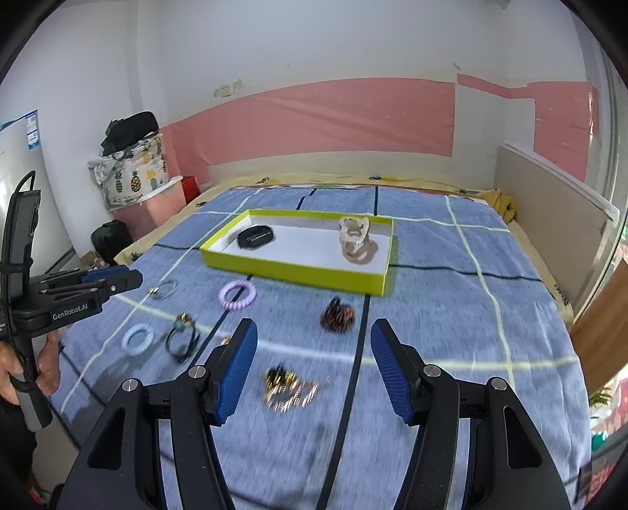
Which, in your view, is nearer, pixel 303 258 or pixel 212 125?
pixel 303 258

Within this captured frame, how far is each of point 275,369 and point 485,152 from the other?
60.81 inches

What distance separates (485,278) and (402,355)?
291mm

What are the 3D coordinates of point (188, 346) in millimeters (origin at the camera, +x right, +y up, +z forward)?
(-141, -94, 237)

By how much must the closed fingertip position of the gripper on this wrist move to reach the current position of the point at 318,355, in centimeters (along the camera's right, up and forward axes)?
(0.5, -5.3, 9.6)

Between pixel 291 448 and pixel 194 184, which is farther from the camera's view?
pixel 194 184

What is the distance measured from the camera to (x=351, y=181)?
1.388 meters

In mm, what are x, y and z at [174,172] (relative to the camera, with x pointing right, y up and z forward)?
(-1196, 791, 1738)

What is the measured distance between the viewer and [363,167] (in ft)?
4.548

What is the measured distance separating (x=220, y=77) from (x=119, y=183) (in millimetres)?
989

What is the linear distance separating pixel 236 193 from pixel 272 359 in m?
0.550

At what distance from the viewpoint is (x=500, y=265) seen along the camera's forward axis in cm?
29.9

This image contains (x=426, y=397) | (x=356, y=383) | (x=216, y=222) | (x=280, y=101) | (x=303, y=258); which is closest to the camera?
(x=426, y=397)

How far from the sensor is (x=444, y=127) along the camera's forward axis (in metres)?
1.065

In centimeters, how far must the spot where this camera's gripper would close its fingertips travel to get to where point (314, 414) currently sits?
10.1

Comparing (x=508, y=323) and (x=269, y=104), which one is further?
(x=269, y=104)

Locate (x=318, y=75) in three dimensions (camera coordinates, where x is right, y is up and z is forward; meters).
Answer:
(0.034, 1.110, 1.108)

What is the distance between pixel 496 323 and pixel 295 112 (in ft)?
4.955

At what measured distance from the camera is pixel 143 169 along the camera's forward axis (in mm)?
1120

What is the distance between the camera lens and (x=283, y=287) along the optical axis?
311 millimetres

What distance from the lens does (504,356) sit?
0.183 m

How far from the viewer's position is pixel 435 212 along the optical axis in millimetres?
449

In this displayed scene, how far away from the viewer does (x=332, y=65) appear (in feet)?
3.440

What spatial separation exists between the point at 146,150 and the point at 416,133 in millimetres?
1610

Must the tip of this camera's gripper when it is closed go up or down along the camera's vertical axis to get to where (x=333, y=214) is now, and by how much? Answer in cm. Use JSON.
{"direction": "up", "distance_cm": 12.2}

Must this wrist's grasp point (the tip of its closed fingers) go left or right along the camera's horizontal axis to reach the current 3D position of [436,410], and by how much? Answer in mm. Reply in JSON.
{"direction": "right", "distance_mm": 36}

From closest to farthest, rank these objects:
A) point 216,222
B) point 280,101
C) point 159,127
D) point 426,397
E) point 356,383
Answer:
1. point 426,397
2. point 356,383
3. point 216,222
4. point 280,101
5. point 159,127
